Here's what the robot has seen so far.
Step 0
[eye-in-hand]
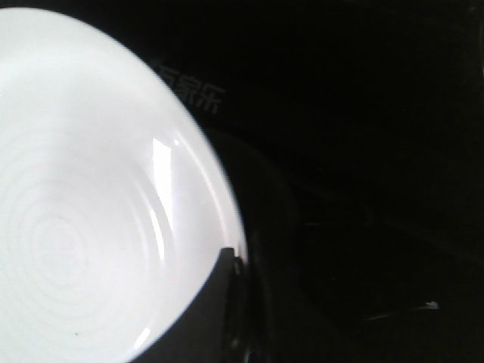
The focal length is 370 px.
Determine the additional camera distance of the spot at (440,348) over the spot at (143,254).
2.3 cm
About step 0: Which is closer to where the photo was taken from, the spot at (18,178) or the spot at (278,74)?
The spot at (18,178)
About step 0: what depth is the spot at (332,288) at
18.3 cm
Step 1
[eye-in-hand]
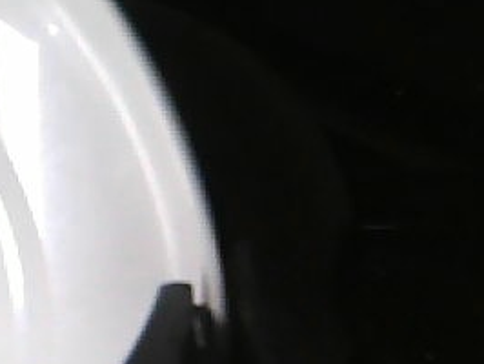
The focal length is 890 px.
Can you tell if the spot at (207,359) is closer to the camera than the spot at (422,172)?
Yes
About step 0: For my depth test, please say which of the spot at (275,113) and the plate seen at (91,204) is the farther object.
The spot at (275,113)
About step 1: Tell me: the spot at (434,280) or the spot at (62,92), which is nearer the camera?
The spot at (62,92)
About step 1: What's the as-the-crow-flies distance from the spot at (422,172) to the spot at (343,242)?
2.2 cm
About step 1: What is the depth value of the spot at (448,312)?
18.7 cm
